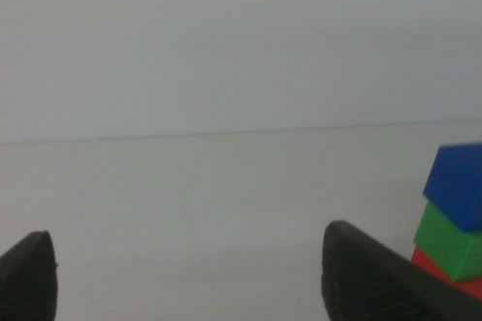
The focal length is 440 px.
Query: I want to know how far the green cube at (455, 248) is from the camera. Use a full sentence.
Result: Seen from the camera, the green cube at (455, 248) lies at a depth of 0.337 m.
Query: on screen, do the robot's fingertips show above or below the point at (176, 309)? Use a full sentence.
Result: In the shot, the robot's fingertips are above the point at (176, 309).
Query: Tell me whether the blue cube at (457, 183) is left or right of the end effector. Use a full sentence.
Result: Horizontally, the blue cube at (457, 183) is offset from the gripper to the right.
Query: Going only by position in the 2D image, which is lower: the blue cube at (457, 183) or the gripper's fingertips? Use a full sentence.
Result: In the 2D image, the gripper's fingertips appear lower than the blue cube at (457, 183).
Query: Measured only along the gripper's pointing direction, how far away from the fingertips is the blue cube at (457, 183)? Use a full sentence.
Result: Depth-wise, along the approach, the blue cube at (457, 183) lies in front of the fingers by 0.189 m.
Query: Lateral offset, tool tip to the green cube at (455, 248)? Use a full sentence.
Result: The arm's lateral step to align the jaws with the green cube at (455, 248) is 0.207 m to the right.
